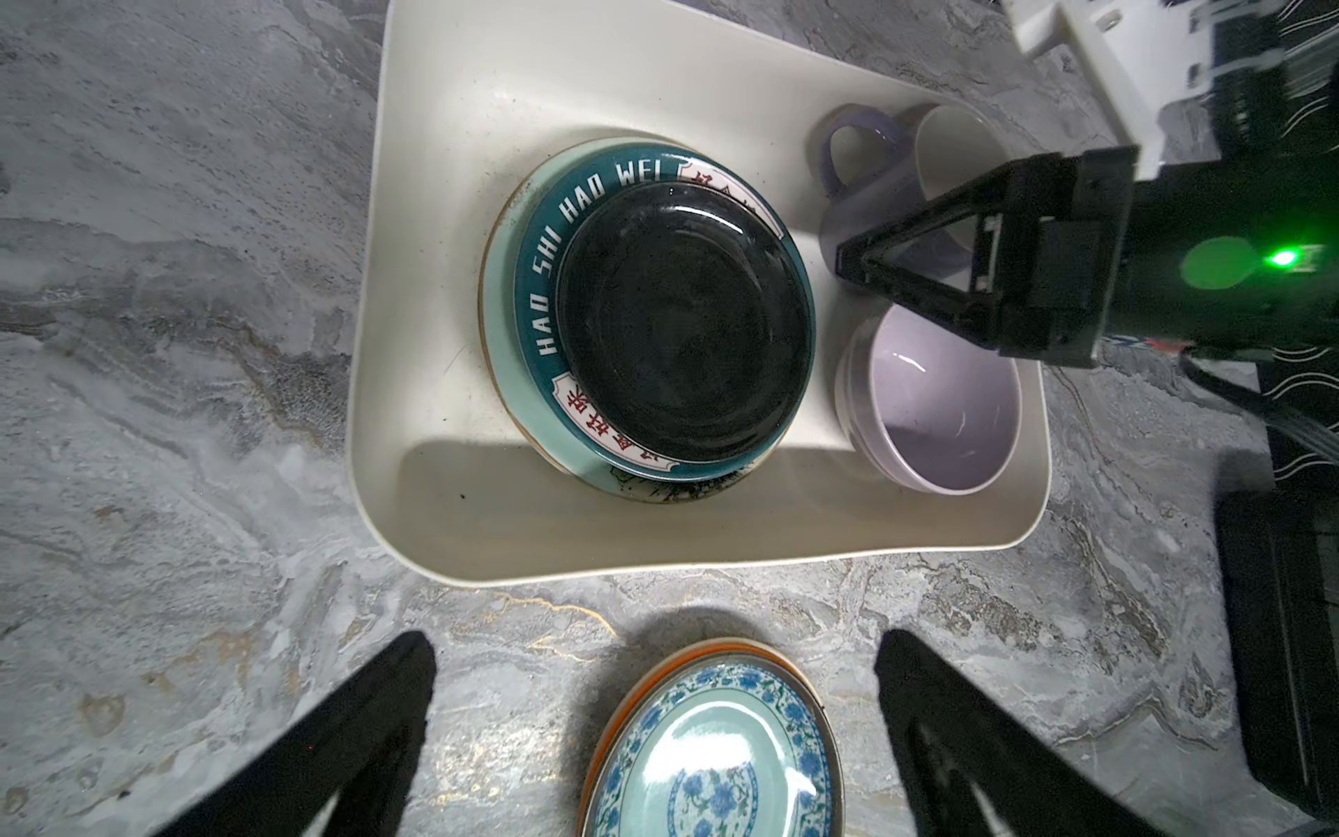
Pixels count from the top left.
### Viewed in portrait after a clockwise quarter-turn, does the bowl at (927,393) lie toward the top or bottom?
Bottom

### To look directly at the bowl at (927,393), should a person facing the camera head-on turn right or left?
Left

